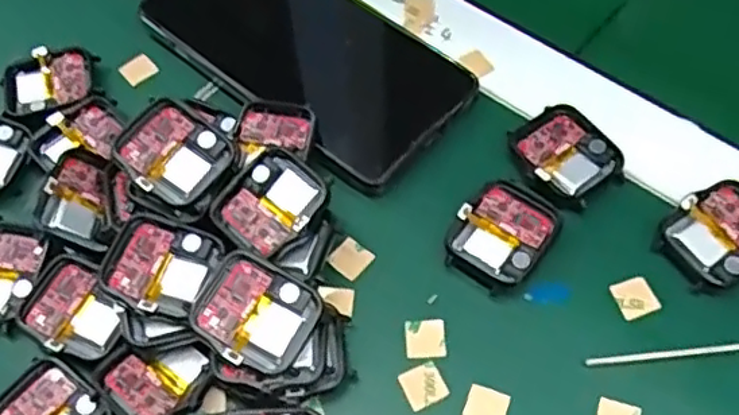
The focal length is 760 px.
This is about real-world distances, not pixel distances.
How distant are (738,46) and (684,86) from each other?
3.3cm

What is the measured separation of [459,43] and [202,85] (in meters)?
0.127

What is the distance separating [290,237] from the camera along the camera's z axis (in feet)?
0.981

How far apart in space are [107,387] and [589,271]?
0.197m

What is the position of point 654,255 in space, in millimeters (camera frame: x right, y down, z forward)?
(118, 20, 313)

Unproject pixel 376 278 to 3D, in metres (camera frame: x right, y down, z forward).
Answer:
(0.003, 0.030, 0.318)

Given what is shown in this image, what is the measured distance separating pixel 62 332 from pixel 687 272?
0.252m

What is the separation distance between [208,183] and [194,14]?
0.385 feet

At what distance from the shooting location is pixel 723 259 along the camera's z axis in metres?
0.304

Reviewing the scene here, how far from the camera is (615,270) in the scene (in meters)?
0.311

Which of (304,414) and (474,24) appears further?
(474,24)

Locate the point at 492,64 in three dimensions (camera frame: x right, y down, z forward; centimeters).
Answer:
(6.0, -6.9, 36.6)

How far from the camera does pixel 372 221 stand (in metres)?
0.330

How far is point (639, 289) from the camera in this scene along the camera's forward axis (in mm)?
307

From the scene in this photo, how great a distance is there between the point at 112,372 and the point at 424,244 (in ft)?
0.443

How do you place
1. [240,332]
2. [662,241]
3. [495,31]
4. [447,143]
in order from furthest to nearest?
[495,31]
[447,143]
[662,241]
[240,332]

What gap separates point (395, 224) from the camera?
0.329m

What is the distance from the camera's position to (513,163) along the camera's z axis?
1.114 ft

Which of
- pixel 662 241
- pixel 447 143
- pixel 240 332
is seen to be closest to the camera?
pixel 240 332

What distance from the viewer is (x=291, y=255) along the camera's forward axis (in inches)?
11.84

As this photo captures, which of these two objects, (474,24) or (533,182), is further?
(474,24)

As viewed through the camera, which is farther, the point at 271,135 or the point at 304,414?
the point at 271,135

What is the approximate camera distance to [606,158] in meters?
0.329
